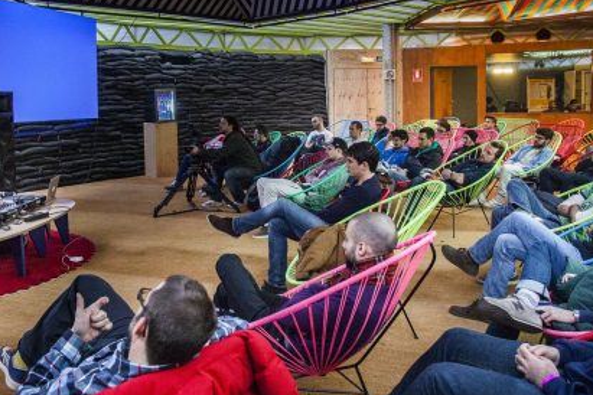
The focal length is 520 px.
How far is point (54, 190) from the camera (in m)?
5.33
